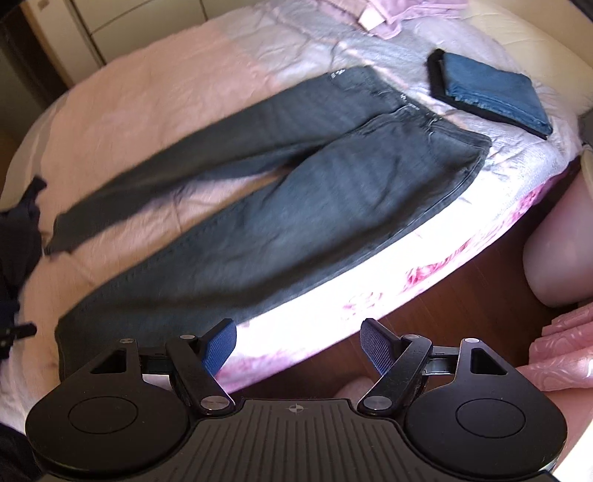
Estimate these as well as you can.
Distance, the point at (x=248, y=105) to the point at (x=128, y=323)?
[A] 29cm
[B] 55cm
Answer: [B] 55cm
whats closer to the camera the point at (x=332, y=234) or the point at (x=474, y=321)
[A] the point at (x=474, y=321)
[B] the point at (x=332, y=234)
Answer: [B] the point at (x=332, y=234)
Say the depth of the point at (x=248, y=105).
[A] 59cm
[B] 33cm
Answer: [A] 59cm
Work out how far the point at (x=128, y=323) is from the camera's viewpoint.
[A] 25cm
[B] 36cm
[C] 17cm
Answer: [B] 36cm
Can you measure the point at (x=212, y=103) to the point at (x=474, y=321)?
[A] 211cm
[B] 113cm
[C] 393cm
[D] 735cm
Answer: [B] 113cm
